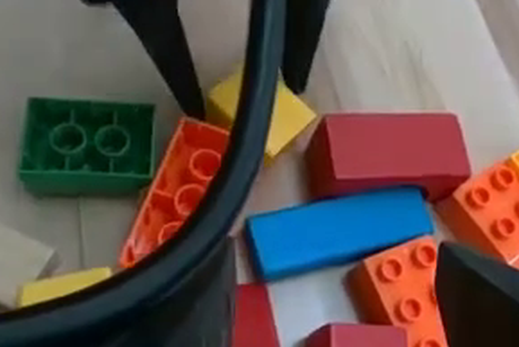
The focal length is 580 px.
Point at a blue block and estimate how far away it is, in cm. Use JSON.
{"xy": [307, 238], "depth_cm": 22.7}
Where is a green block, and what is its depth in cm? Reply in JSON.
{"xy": [88, 139], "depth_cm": 22.5}
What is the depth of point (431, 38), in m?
0.306
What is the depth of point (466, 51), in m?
0.307
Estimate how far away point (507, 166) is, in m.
0.256
